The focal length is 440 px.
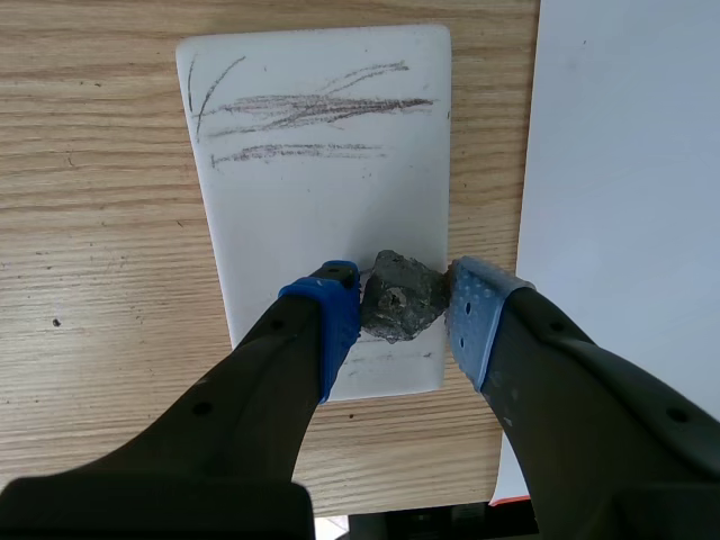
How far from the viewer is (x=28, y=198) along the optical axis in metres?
0.117

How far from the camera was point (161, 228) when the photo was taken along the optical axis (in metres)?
0.123

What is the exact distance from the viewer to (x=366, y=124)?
0.335 feet

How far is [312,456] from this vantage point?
15.9cm

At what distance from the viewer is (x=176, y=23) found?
10.3 centimetres

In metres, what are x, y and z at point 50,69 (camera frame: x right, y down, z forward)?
(-0.075, -0.050, 0.105)

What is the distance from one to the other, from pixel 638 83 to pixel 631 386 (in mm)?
83

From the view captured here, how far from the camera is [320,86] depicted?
0.322 ft

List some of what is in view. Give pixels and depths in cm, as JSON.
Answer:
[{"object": "grey mineral chunk", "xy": [398, 299], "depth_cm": 12.6}, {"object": "white streak plate", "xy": [304, 190], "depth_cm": 10.8}]

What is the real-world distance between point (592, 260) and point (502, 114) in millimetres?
54

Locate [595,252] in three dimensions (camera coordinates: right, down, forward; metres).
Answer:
(0.070, -0.008, 0.133)

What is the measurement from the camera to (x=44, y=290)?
0.420 feet

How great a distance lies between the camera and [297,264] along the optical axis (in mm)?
116

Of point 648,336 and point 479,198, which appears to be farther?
point 648,336

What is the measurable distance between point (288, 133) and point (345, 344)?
0.194 ft

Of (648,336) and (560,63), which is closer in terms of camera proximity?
(560,63)

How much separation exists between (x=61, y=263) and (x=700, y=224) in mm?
188
